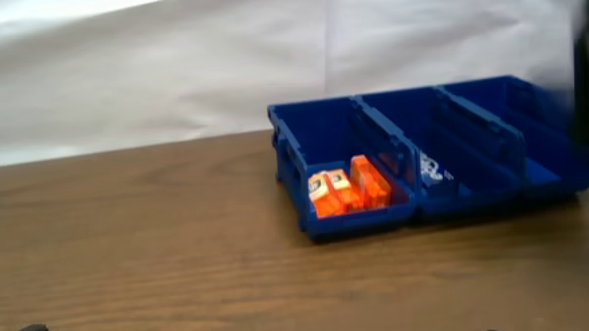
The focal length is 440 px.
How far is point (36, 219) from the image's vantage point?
1.450ft

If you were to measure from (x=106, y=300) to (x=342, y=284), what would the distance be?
19.3cm

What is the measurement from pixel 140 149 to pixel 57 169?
0.111 metres

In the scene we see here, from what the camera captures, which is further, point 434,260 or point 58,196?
point 58,196

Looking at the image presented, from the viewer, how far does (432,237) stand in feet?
1.328

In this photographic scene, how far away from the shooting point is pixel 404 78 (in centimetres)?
64.0

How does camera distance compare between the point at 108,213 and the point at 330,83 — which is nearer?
the point at 108,213

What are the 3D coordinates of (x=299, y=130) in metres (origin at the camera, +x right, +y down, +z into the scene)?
(0.005, -0.039, 0.497)

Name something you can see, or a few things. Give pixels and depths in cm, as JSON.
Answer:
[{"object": "matching mint", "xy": [434, 166], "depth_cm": 46.0}]

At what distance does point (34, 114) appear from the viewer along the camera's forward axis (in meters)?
0.539

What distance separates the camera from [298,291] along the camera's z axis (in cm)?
34.6

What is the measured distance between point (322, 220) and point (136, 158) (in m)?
0.306

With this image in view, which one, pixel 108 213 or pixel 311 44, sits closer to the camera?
pixel 108 213

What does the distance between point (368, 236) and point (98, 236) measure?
26.3 centimetres

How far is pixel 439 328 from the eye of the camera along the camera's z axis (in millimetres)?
311

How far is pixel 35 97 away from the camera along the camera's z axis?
531 mm

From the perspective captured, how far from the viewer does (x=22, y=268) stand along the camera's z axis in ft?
1.220

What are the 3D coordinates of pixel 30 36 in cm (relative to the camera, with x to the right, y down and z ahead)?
(-31.6, -15.4, 50.2)
